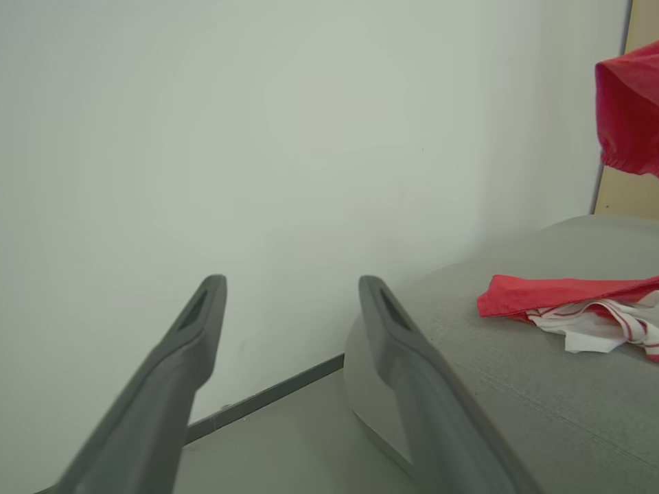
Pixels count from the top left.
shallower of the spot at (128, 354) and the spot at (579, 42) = spot at (128, 354)
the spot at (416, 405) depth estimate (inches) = 2.7
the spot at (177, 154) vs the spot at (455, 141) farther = spot at (455, 141)
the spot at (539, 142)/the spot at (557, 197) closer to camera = spot at (539, 142)
